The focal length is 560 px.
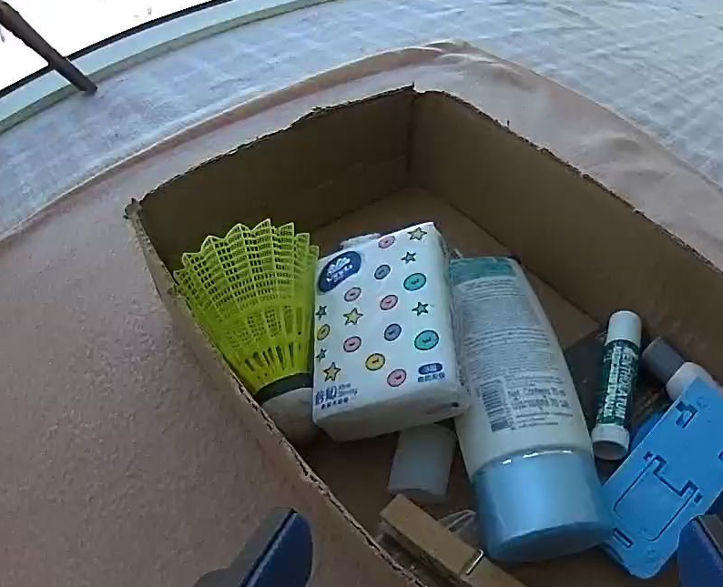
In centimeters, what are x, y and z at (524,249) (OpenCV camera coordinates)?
(8.3, -2.3, 27.9)

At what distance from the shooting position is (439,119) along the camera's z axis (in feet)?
0.958

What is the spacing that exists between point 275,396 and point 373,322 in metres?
0.045

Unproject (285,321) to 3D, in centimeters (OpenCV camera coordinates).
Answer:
(-3.0, 1.0, 21.6)

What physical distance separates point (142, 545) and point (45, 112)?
42.5cm

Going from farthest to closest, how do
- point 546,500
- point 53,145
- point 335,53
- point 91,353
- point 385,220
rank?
point 335,53 → point 53,145 → point 385,220 → point 91,353 → point 546,500

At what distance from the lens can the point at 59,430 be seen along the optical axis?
22.8 cm

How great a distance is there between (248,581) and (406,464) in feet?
0.387

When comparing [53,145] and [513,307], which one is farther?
[53,145]

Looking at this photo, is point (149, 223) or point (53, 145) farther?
point (53, 145)

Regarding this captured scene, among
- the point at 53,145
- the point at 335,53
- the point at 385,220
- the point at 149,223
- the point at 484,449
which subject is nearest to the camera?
the point at 484,449

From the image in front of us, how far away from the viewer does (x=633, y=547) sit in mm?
163

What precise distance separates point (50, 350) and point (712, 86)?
2.105 ft

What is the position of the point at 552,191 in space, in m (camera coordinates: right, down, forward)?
(0.088, -0.050, 0.252)

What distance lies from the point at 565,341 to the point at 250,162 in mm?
170

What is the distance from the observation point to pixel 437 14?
0.576 m

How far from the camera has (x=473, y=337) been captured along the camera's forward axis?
0.216m

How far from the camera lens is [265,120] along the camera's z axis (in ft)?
1.294

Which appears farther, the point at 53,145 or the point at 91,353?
the point at 53,145

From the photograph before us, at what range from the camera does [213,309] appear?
21.1 cm

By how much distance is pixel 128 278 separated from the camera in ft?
0.949

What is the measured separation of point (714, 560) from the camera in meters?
0.075

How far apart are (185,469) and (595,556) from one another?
0.543 ft
